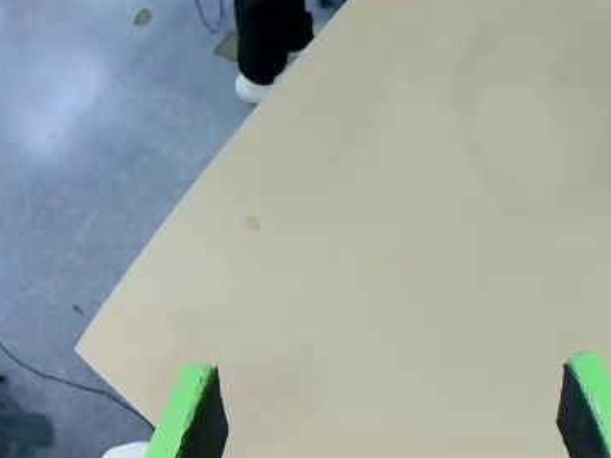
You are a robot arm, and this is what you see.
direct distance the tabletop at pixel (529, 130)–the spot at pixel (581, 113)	0.071 metres.
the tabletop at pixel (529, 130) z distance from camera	0.684 metres.
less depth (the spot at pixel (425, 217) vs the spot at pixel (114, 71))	The spot at pixel (425, 217).
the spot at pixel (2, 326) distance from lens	1.832 metres.
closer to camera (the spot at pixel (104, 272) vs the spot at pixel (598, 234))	The spot at pixel (598, 234).
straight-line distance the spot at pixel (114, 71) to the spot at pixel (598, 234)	1.908 metres.
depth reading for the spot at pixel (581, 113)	0.676 metres.
